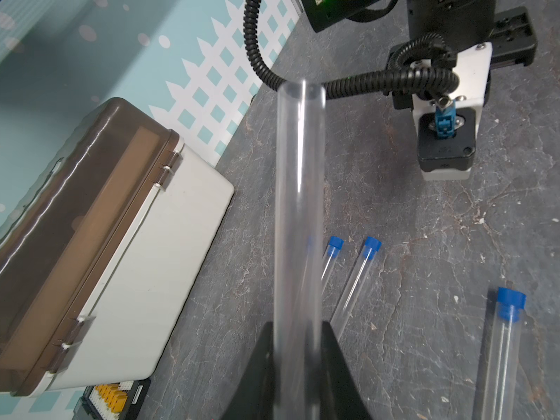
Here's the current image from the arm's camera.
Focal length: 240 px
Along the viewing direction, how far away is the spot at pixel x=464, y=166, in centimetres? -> 14.7 centimetres
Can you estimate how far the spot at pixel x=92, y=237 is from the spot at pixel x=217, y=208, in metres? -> 0.169 metres
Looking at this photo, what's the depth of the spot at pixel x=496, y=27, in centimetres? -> 15.8 centimetres
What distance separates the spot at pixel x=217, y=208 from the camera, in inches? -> 16.4 inches
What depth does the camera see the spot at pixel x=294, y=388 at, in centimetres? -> 6.4 centimetres
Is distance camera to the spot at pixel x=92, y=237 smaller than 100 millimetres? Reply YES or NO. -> NO
